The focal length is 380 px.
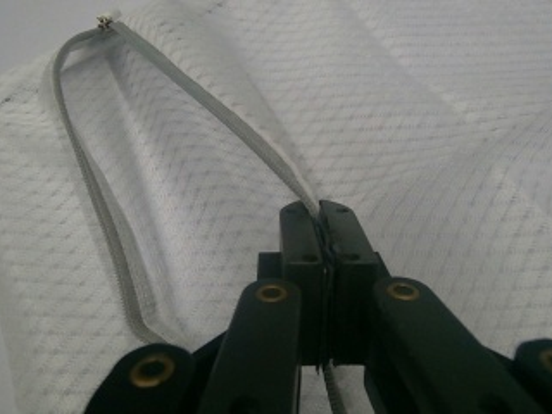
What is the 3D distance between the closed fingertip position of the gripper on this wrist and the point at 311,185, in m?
0.039

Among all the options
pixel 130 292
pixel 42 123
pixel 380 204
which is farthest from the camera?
pixel 42 123

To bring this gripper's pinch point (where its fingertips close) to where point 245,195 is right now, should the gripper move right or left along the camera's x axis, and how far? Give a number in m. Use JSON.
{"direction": "left", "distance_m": 0.021}

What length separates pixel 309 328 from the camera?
0.077 meters

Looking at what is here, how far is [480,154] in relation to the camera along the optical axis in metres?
0.148

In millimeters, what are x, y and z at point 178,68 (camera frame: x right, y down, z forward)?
(-42, -60, 161)

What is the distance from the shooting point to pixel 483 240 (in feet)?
0.443

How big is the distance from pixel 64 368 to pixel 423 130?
0.493ft

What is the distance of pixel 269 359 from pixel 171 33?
16.3 centimetres

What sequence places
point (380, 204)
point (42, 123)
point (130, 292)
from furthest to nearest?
point (42, 123) → point (380, 204) → point (130, 292)

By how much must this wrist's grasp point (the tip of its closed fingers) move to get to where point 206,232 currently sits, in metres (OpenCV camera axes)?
(-0.033, 0.002, 0.013)

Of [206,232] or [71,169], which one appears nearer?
[206,232]

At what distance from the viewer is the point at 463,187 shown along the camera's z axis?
5.63 inches

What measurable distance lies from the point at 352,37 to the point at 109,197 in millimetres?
129

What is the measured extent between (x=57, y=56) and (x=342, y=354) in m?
0.183

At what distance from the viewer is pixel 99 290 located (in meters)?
0.120

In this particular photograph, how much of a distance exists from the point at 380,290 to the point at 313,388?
41 mm

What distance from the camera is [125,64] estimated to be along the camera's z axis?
17.6 cm

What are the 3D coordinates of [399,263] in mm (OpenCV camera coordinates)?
(45, 20, 135)

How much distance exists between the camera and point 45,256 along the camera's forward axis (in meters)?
0.129

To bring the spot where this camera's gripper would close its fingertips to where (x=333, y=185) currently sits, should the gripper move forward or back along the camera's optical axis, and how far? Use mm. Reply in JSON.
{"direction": "forward", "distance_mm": 38}

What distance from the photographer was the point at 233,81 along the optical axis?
163 mm

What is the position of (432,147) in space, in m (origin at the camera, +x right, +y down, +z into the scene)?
(0.063, -0.024, 0.151)

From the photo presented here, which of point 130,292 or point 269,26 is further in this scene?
point 269,26

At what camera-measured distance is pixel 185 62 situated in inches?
6.40

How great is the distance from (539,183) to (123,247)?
15.6 cm
